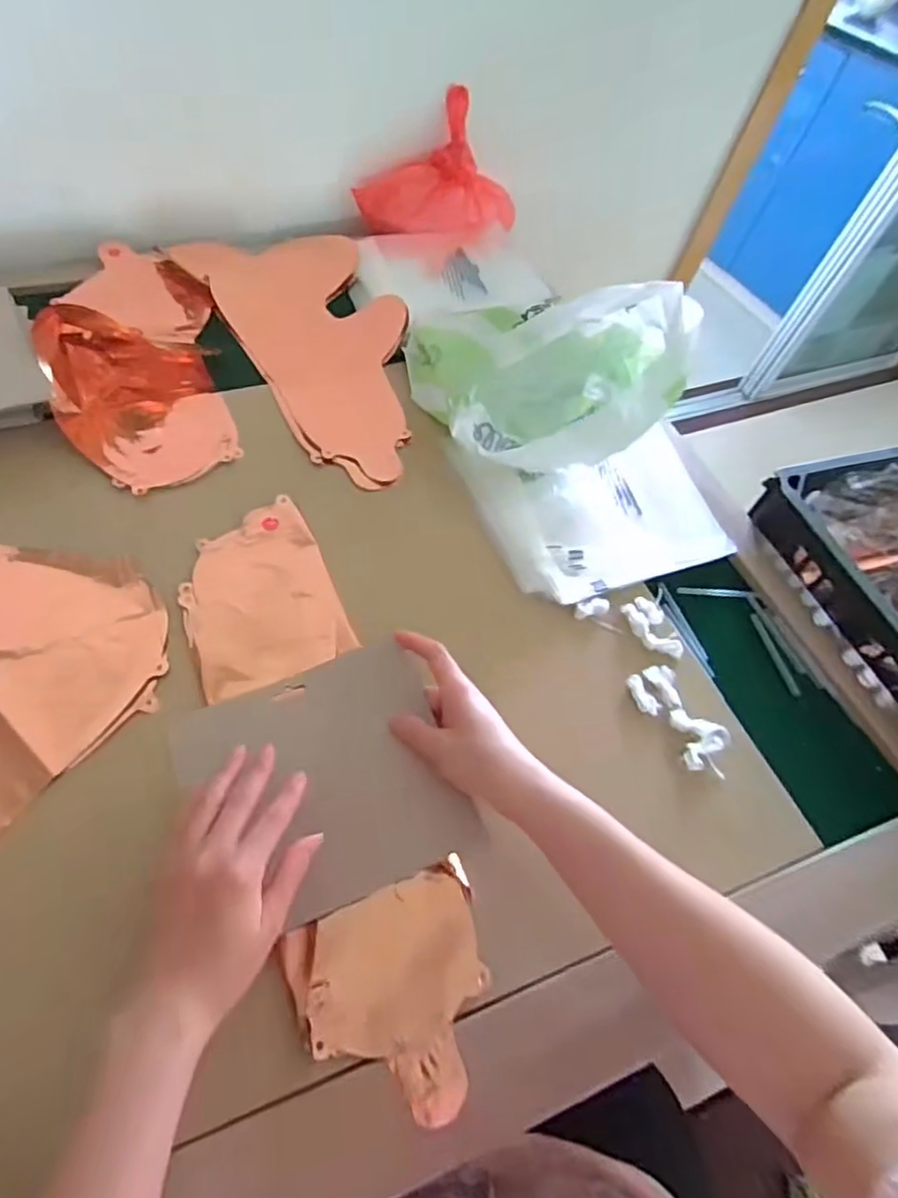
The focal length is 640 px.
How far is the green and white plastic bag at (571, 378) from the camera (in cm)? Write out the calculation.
Opposite edges: (408, 382), (697, 333)
Actual span ≈ 30.0 cm
Apparent span = √((697 - 408)² + (382 - 333)²) = 293 px
Depth = focal length × actual span / apparent span = 640 × 30.0 / 293 = 65.5 cm
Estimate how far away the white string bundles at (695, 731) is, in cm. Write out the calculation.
Opposite edges: (635, 673), (722, 778)
Actual span ≈ 11.0 cm
Apparent span = √((722 - 635)² + (778 - 673)²) = 136 px
Depth = focal length × actual span / apparent span = 640 × 11.0 / 136 = 51.8 cm
